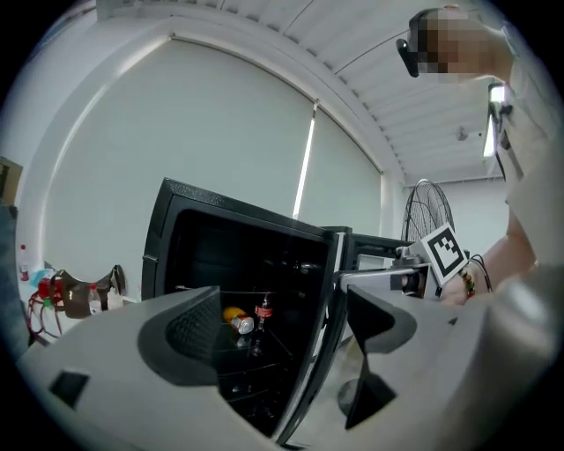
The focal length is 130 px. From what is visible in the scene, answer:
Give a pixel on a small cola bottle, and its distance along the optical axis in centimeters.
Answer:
[261, 313], 38.7 centimeters

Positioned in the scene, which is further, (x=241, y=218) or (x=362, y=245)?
(x=362, y=245)

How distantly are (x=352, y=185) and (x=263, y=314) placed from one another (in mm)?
1629

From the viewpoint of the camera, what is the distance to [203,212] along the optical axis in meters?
0.172

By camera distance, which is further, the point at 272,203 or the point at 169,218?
the point at 272,203

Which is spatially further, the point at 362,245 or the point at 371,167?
the point at 371,167

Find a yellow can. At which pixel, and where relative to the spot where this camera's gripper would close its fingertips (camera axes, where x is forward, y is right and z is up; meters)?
[234,316], offset (0.260, -0.169, -0.250)

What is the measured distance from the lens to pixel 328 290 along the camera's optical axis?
11.57 inches

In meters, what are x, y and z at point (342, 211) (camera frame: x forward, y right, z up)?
(1.346, 0.625, 0.137)

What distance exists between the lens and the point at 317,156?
116.9 centimetres

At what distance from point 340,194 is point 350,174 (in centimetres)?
37.2

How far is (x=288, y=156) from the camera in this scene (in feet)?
3.273

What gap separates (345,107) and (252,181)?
5.085 ft

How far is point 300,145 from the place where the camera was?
106.8 centimetres

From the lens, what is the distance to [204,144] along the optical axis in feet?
2.187

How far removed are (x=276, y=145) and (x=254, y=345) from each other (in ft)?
3.918

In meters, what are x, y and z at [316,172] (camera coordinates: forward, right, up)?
(1.150, 0.302, 0.482)

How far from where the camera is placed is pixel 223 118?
0.717 meters

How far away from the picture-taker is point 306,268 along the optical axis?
1.105ft
